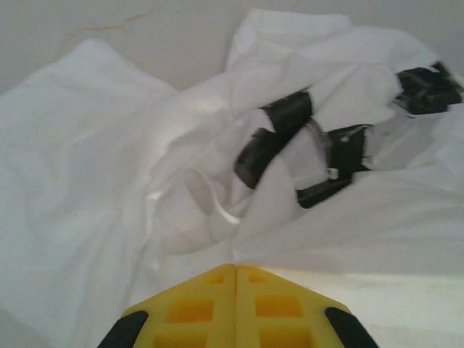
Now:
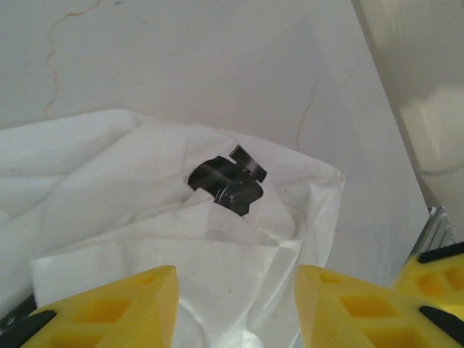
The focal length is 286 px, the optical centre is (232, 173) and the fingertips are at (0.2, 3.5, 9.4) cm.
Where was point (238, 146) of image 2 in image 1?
[438, 62]
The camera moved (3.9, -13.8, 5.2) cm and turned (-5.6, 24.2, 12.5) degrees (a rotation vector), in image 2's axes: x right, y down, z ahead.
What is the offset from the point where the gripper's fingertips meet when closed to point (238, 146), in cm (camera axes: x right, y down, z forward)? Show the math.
Match in image 1: (438, 62)
Lens distortion: small
Without the rotation = (438, 62) rotated by (5.6, -24.2, -12.5) degrees = (270, 24)
Shift in y = 24 - 146 = -122 px
Pixels from centre = 24 - 173 = -149 px
Depth = (focal length * move down - pixels from centre * move ahead) / shift = (286 * (-13.8) - (-149) * 5.2) / (-122) = (-3946.8 - (-774.8)) / (-122) = -3172 / (-122) = 26.0 cm
Right of the camera = (x - centre x) * depth / focal length = (238 - 232) * 26.0 / 286 = 0.5 cm
Down from the camera = (y - centre y) * depth / focal length = (146 - 173) * 26.0 / 286 = -2.5 cm
From the fingertips = (right, down, depth) - fingertips = (0.5, -2.5, 26.0) - (0.2, 3.5, 9.4) = (0.3, -6.0, 16.6) cm
Would the fingertips close on that exact spot? no
